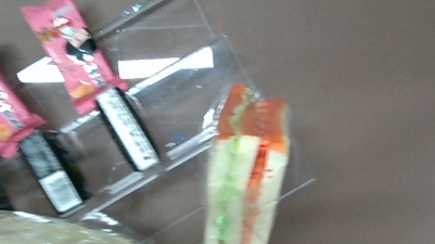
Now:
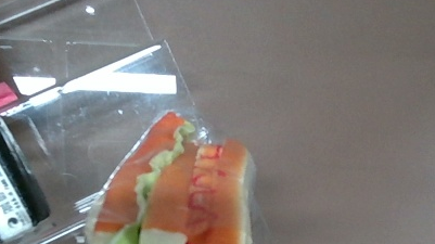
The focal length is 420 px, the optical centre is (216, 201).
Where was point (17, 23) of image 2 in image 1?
[117, 30]
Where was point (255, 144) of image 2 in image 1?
[292, 103]
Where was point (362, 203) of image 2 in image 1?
[378, 141]
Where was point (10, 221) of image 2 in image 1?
[144, 158]
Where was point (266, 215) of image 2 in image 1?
[303, 155]
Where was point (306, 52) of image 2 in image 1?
[327, 28]
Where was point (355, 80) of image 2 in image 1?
[367, 46]
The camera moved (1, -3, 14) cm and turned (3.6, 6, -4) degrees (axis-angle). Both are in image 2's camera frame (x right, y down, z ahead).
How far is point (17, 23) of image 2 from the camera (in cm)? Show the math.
Same point in image 1: (117, 30)
Lens distortion: small
Corrected for the turn = (117, 30) rotated by (-3.6, -6, 4) degrees = (84, 48)
Parallax in x = 84 - 17 = 67 px
Pixels from centre = 84 - 216 = -132 px
Depth = (focal length × move right - pixels from centre × move ahead) / parallax = (420 × 1 - (-132) × 14) / 67 = (420 - (-1848)) / 67 = 2268 / 67 = 33.9 cm
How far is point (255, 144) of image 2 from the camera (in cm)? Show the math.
Same point in image 1: (292, 103)
Lens distortion: small
Corrected for the turn = (292, 103) rotated by (-3.6, -6, 4) degrees = (252, 135)
Parallax in y = 135 - 144 = -9 px, too small to triangulate
Estimated depth ≈ 37.9 cm
